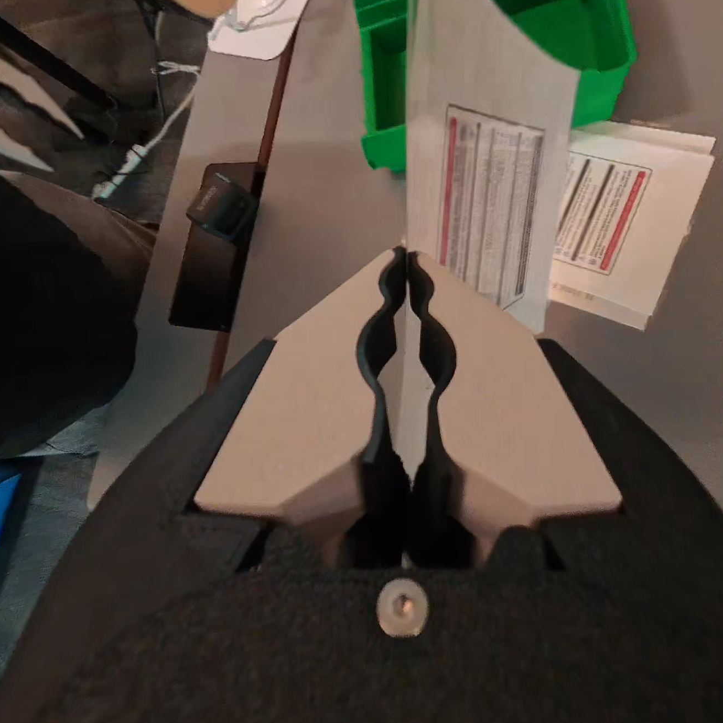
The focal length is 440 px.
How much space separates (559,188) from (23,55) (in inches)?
93.73

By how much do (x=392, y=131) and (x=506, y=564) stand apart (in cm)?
47.8

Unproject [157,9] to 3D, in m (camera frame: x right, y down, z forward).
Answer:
(-0.766, -1.331, 1.603)

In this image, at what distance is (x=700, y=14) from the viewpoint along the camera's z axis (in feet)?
1.345

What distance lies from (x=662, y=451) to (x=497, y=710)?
0.046 m

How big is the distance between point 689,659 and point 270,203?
0.659m

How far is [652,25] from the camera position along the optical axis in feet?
1.413

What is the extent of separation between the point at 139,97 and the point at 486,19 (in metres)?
2.424

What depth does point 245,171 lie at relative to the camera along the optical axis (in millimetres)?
655

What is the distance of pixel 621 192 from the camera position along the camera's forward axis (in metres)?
0.435

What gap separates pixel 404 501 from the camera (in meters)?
0.471

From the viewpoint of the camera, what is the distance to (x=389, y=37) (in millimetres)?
545

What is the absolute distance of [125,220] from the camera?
40.28 inches

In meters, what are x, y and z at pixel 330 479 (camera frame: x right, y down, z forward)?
(-0.004, 0.017, 0.072)

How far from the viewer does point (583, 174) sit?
453 mm

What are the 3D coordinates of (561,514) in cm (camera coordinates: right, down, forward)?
(2.9, 2.1, 6.4)

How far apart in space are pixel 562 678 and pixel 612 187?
0.518m

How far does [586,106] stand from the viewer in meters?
0.415
